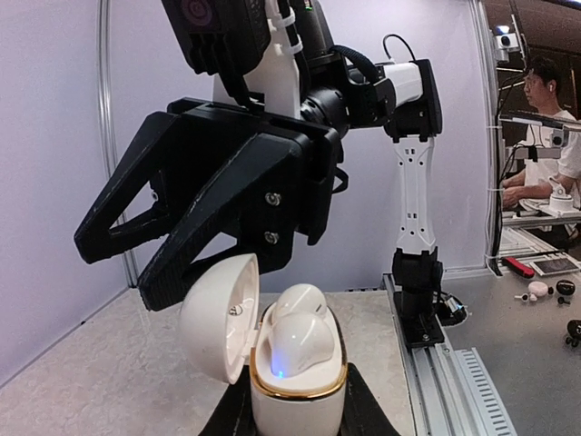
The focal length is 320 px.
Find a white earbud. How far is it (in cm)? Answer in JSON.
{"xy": [301, 341], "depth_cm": 6.3}
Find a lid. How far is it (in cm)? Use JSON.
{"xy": [219, 313], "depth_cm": 7.3}
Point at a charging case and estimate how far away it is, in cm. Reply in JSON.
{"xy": [222, 340], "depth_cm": 7.0}
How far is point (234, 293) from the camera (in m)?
0.079
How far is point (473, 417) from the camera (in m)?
0.310
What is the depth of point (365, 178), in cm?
74.5
